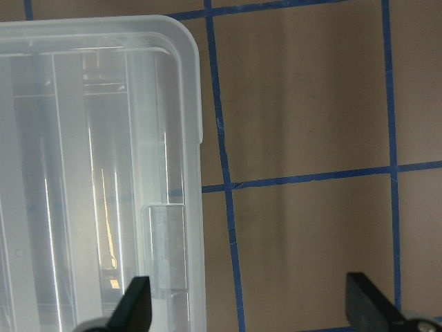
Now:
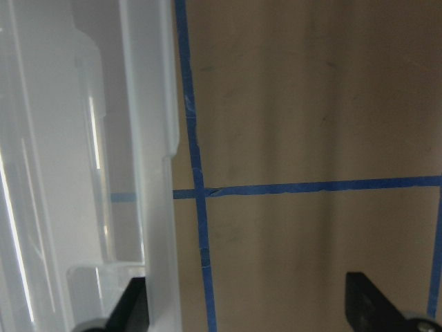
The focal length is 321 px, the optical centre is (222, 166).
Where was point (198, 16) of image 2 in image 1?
[225, 68]
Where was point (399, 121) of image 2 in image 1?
[358, 130]
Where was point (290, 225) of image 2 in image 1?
[292, 207]
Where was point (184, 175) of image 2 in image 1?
[216, 174]
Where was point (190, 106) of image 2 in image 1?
[220, 125]
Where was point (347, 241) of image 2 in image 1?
[333, 216]
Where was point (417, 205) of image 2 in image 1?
[377, 187]
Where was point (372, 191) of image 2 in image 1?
[346, 179]
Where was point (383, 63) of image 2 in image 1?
[344, 94]
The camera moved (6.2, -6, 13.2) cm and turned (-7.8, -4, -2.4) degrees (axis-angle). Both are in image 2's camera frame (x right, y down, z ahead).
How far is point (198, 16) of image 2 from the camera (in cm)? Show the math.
Same point in image 1: (225, 68)
Lens distortion: small
With the camera's turn undone = (225, 68) rotated by (7.8, 4, 2.4) degrees = (254, 18)
Disparity in x = 254 - 198 = 56 px
Pixels from centre = 254 - 222 = 32 px
Depth = (focal length * move right - pixels from centre * move ahead) / disparity = (321 * 6.2 - 32 * 13.2) / 56 = (1990.2 - 422.4) / 56 = 1567.8 / 56 = 28.0 cm
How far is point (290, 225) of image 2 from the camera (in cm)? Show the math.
Same point in image 1: (292, 207)
Lens distortion: small
With the camera's turn undone = (292, 207) rotated by (7.8, 4, 2.4) degrees = (314, 167)
Disparity in y = 167 - 225 = -58 px
Pixels from centre = 167 - 166 = 1 px
Depth = (focal length * move down - pixels from centre * move ahead) / disparity = (321 * (-6) - 1 * 13.2) / (-58) = (-1926 - 13.2) / (-58) = -1939.2 / (-58) = 33.4 cm
